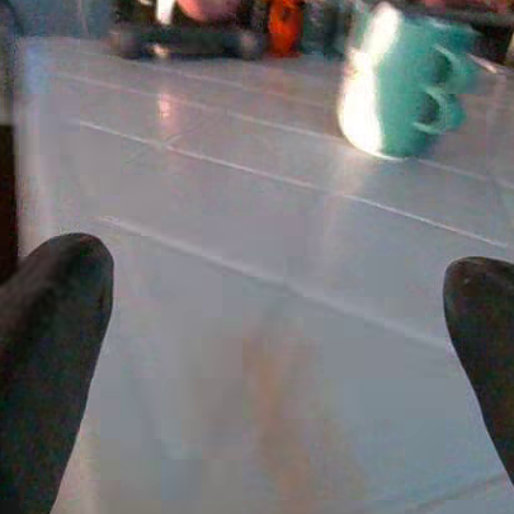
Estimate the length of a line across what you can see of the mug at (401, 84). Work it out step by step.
Real span ≈ 8.3 cm
Edges: (344, 70), (460, 99)
Apparent span = sqrt((460 - 344)^2 + (99 - 70)^2) = 120 px
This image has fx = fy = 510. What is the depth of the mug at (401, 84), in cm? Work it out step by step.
Depth = focal length * real span / apparent span = 510 * 8.3 / 120 = 35.3 cm
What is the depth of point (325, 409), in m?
0.16
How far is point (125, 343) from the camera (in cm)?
17.5
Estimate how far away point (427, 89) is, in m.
0.32
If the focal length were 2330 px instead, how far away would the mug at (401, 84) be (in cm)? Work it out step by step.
Depth = focal length * real span / apparent span = 2330 * 8.3 / 120 = 161.2 cm
